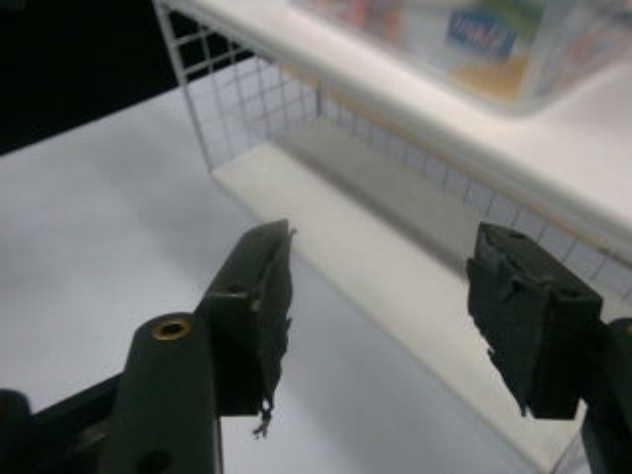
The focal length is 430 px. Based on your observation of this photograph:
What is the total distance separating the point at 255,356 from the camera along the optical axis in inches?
2.91

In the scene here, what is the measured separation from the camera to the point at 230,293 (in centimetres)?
7.1

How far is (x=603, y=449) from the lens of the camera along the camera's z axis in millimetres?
61

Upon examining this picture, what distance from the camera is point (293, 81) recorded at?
1.985 feet

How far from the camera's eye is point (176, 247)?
0.41 m

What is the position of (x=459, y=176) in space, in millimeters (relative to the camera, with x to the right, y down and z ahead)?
(148, -62, 435)

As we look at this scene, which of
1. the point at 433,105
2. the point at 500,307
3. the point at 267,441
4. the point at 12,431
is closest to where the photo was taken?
the point at 12,431

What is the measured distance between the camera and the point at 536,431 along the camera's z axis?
0.27 meters

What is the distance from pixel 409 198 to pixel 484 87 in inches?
9.25

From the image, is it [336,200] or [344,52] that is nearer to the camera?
[344,52]

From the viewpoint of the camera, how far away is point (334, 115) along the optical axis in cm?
51.8

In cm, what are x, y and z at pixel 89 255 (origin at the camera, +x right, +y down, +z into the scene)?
(-21.0, 1.7, 40.9)

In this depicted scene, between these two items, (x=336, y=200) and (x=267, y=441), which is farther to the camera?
(x=336, y=200)

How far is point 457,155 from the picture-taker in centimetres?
18.0

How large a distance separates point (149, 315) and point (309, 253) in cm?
14.2

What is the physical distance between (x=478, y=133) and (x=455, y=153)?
0.01 metres

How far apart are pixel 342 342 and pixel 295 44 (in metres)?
0.21

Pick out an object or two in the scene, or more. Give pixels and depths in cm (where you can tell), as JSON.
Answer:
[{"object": "rack", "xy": [615, 149], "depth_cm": 16.8}, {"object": "box", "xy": [482, 40]}]
